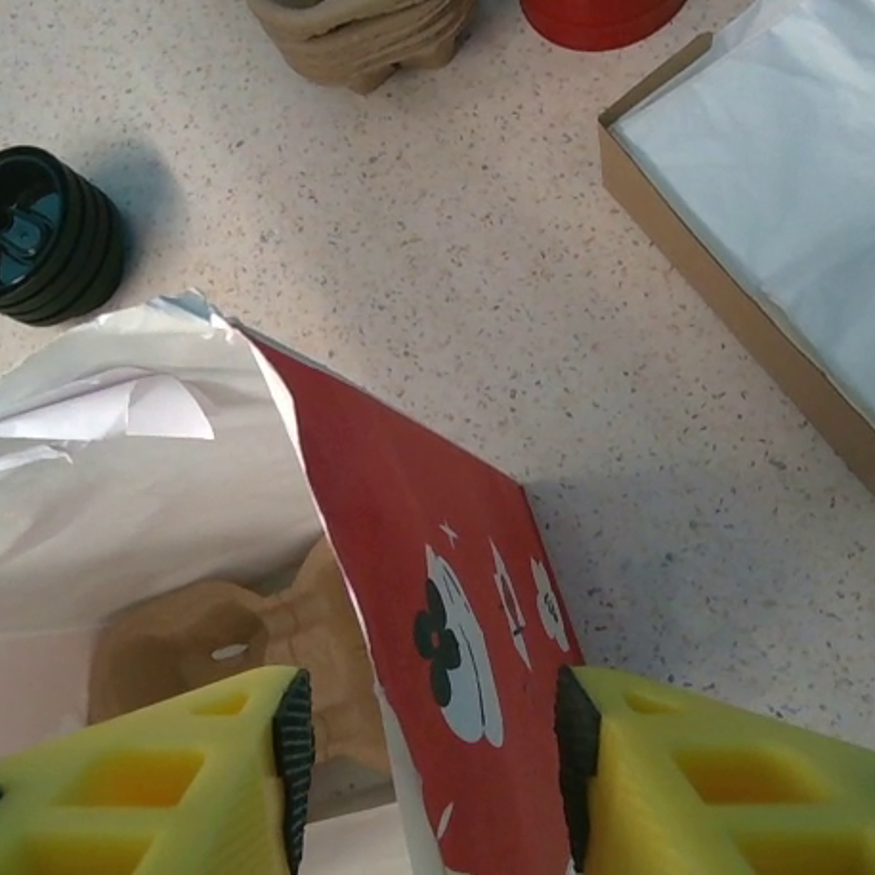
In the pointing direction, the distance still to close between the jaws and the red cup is 13 inches.
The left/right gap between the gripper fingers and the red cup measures 3 inches to the right.
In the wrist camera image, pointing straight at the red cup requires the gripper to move up.
